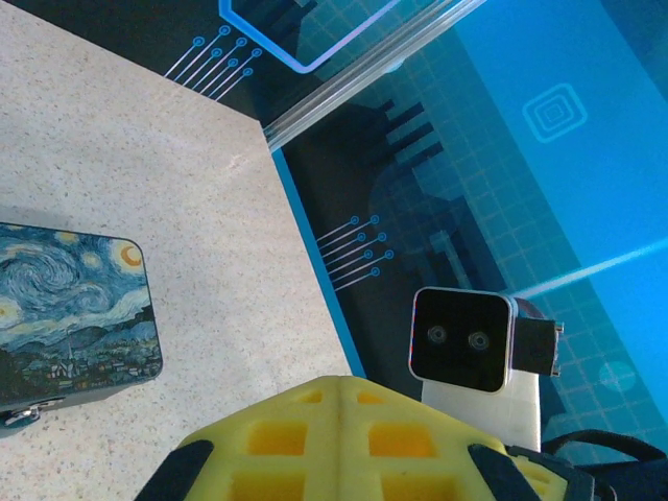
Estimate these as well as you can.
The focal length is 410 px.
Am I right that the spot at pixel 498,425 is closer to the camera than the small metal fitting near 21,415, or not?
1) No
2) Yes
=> 2) Yes
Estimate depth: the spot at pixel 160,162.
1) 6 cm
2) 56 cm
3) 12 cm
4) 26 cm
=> 2) 56 cm
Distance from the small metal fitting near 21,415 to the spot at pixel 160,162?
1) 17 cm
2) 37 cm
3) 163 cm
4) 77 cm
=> 2) 37 cm
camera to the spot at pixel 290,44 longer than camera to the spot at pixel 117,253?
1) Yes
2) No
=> 1) Yes
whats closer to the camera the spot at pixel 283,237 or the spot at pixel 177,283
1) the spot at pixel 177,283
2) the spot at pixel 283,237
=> 1) the spot at pixel 177,283
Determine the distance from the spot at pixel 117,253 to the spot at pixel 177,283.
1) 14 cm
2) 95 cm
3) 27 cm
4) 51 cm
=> 1) 14 cm
